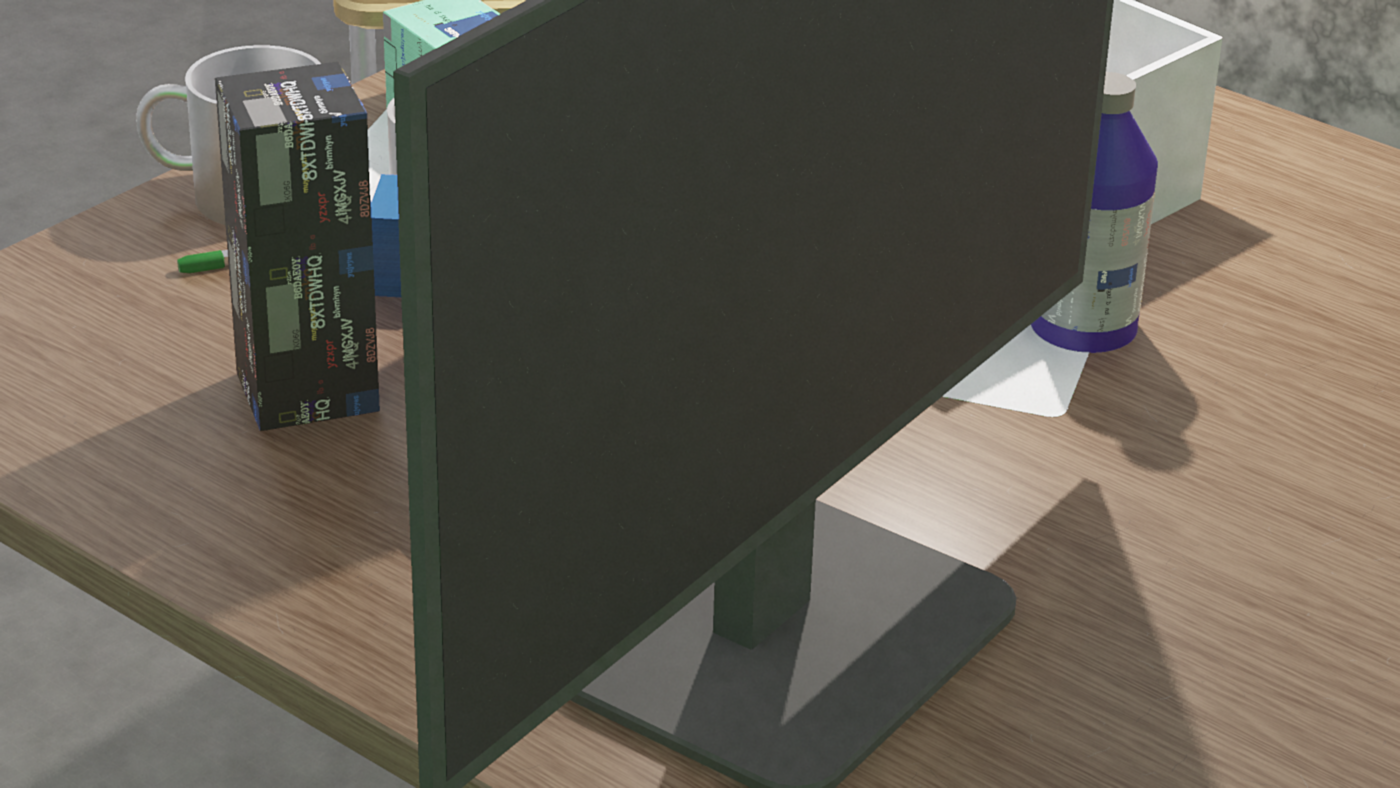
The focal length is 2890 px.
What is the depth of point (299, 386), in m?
1.68
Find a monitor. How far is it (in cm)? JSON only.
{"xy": [714, 354], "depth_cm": 134.8}
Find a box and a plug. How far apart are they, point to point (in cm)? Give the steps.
Box: at (299, 243), depth ≈ 163.0 cm
Plug: at (203, 261), depth ≈ 183.5 cm
Offset across the image ≈ 8.9 cm
Depth offset = 183.5 - 163.0 = 20.5 cm
Total distance = √(offset across the image² + depth offset²) = √(8.9² + 20.5²) = 22.3 cm
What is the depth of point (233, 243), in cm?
166.7
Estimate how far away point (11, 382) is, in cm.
172.6
